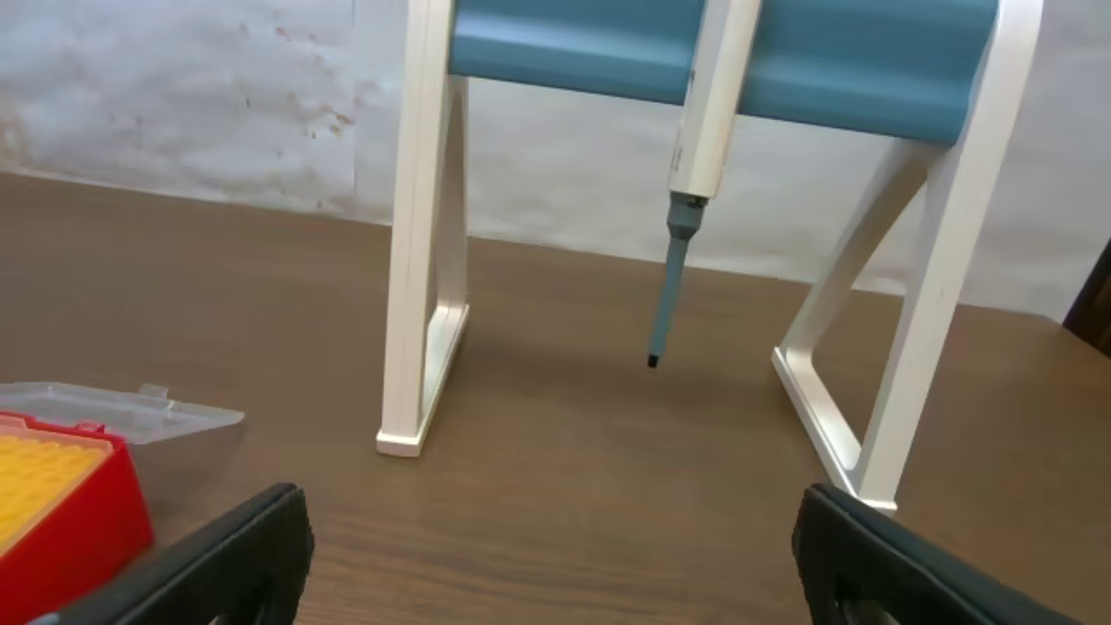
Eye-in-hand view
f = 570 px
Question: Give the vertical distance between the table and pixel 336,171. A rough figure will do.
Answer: 5 centimeters

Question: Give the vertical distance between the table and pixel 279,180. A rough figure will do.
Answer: 4 centimeters

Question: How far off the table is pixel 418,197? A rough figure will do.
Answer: 15 centimeters

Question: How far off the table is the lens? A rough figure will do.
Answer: 25 centimeters

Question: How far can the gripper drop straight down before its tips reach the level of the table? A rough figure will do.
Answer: 17 centimeters

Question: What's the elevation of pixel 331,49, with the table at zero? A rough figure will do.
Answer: 17 centimeters

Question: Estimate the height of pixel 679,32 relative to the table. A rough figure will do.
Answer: 24 centimeters

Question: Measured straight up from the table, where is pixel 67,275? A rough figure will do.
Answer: 0 centimeters

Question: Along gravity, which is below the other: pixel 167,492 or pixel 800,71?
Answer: pixel 167,492

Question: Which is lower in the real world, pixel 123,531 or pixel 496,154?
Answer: pixel 123,531

